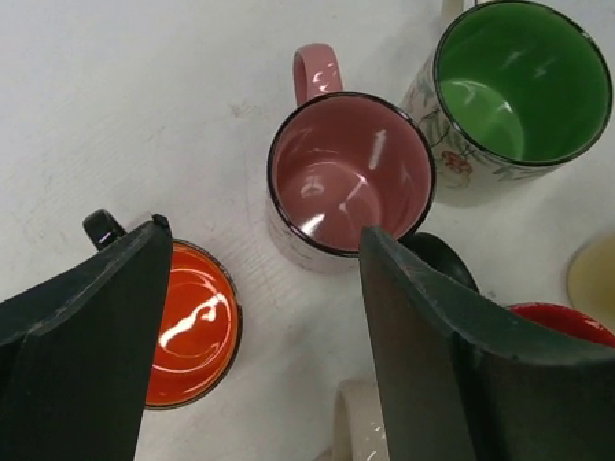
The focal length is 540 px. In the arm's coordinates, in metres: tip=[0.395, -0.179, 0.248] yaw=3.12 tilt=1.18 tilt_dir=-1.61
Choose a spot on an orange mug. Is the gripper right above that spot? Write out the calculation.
Orange mug: pixel (198, 321)
Going straight down, the gripper lands at: (265, 297)
Gap right in the picture ≈ -0.038 m
Gap up in the picture ≈ -0.018 m
Picture right, in the arm's axes = (cos(yaw), sin(yaw)) = (cos(3.12), sin(3.12)) = (-1.000, 0.022)
Picture up, in the arm's axes = (-sin(yaw), cos(yaw)) = (-0.022, -1.000)
Move = gap right * picture right + gap up * picture up = -0.038 * (-1.000, 0.022) + (-0.018) * (-0.022, -1.000) = (0.038, 0.017) m
Goal = tip + move = (0.395, -0.179) + (0.038, 0.017) = (0.433, -0.162) m
Length of the move = sqrt(0.038^2 + 0.017^2) = 0.042 m
Lined up (within 0.02 m)? 0.042 >= 0.02, so no
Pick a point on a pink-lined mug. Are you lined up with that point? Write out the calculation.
Pink-lined mug: pixel (349, 174)
Going straight down, the gripper lands at: (265, 297)
Gap right in the picture ≈ 0.058 m
Gap up in the picture ≈ 0.085 m
Picture right, in the arm's axes = (cos(yaw), sin(yaw)) = (cos(3.12), sin(3.12)) = (-1.000, 0.022)
Picture up, in the arm's axes = (-sin(yaw), cos(yaw)) = (-0.022, -1.000)
Move = gap right * picture right + gap up * picture up = 0.058 * (-1.000, 0.022) + 0.085 * (-0.022, -1.000) = (-0.060, -0.084) m
Goal = tip + move = (0.395, -0.179) + (-0.060, -0.084) = (0.335, -0.263) m
Length of the move = sqrt((-0.060)^2 + (-0.084)^2) = 0.103 m
Lined up (within 0.02 m)? 0.103 >= 0.02, so no
